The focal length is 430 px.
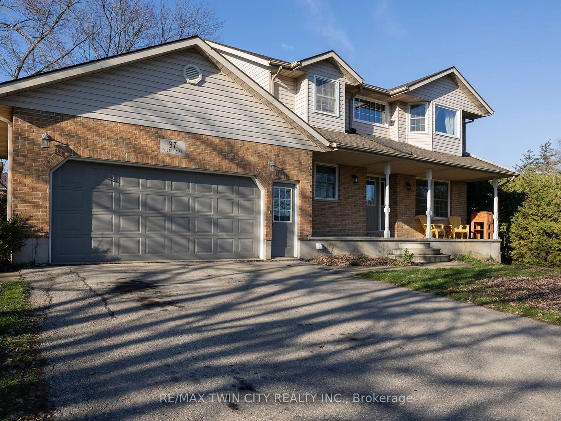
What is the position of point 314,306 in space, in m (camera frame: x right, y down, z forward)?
(0.53, 1.51, 6.80)

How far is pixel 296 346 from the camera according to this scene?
16.0 ft

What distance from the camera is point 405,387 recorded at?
386cm

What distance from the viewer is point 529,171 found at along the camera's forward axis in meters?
30.4

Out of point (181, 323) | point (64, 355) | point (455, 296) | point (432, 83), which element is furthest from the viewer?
point (432, 83)

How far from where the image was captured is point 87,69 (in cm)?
976

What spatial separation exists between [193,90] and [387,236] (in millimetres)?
8022

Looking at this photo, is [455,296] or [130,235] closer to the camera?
[455,296]

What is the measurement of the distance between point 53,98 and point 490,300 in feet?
32.3

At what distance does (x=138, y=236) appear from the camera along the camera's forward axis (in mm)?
10634

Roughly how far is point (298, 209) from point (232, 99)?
3713mm

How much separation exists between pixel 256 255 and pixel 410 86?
9.32m

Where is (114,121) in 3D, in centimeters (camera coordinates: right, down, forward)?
(-390, -210, 1029)

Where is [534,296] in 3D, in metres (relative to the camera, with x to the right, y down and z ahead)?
(4.74, 1.61, 8.05)

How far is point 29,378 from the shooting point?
3.67 meters

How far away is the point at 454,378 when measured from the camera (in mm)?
4111

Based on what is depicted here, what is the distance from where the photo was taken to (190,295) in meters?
7.08

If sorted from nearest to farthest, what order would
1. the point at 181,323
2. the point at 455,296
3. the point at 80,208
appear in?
the point at 181,323 < the point at 455,296 < the point at 80,208

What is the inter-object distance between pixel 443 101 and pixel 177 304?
51.3 feet

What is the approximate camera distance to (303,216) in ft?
43.0

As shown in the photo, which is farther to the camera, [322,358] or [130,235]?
[130,235]

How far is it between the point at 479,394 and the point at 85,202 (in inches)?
356

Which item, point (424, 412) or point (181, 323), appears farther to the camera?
point (181, 323)
